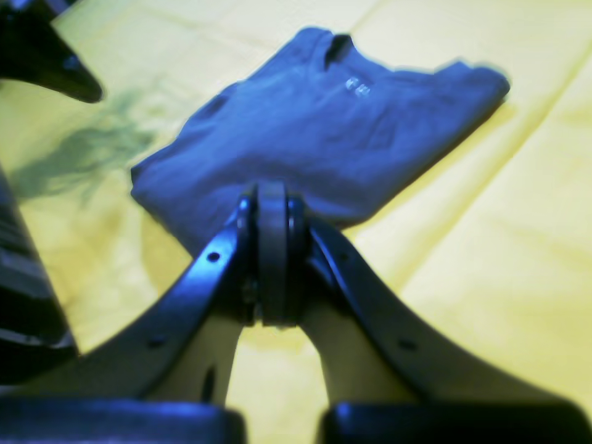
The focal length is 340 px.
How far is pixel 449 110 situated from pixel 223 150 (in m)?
0.21

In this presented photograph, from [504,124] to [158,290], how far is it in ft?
1.09

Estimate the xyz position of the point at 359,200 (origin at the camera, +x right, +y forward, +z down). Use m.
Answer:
(0.052, 0.285, -0.018)

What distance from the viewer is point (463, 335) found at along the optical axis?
22.4 cm

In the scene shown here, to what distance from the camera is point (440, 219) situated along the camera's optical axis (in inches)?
10.47

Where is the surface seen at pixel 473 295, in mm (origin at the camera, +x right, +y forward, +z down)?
(119, 235, 49)

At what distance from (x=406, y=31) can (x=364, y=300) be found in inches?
15.49

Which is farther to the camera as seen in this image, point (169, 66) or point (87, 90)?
point (169, 66)

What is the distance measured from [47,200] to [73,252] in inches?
4.36

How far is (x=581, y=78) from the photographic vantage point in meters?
0.29

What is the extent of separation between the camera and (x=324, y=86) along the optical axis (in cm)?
35.4

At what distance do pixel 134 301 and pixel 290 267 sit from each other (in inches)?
10.49

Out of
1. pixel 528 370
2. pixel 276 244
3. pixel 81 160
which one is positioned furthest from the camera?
pixel 81 160

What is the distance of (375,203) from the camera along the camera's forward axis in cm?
28.2

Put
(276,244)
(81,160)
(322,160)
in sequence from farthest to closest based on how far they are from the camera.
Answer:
(81,160)
(322,160)
(276,244)

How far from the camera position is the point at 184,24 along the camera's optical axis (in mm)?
521

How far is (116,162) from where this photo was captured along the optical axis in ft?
1.34

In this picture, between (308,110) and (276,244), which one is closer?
(276,244)

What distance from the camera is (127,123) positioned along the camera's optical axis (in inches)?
17.34

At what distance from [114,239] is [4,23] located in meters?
0.24

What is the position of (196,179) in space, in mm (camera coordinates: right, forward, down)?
(-96, 320, -41)

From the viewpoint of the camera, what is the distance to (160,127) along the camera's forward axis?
41.6 cm
